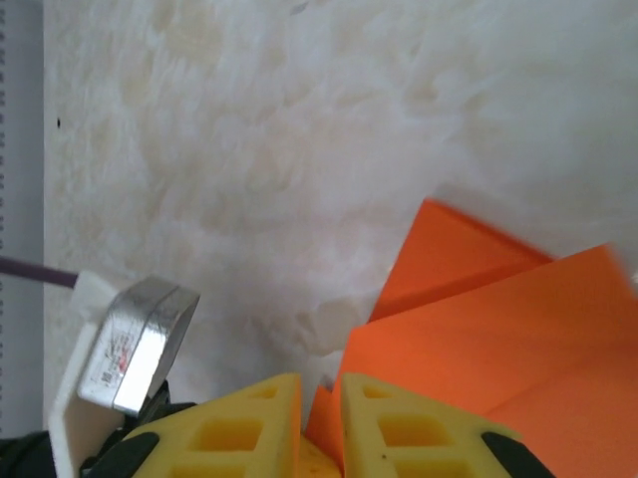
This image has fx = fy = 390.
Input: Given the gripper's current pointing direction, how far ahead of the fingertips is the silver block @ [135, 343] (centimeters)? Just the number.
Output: 3.5
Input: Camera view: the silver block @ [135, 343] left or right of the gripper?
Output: left
